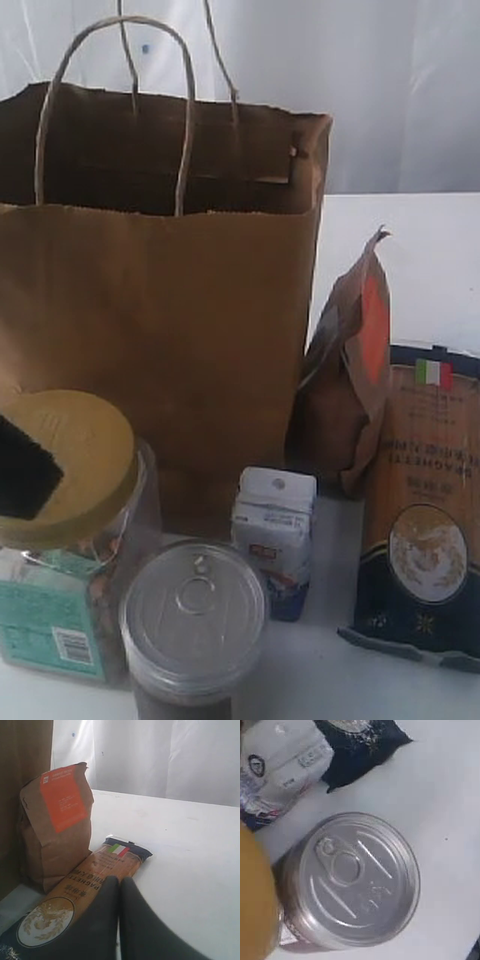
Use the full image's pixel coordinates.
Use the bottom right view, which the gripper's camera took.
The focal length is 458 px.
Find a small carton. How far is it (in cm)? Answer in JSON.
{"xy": [277, 755], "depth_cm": 26.7}
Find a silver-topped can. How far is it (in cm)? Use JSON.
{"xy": [357, 882], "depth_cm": 25.0}
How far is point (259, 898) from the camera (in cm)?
18.9
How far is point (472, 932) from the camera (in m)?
0.402
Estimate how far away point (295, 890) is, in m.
0.242
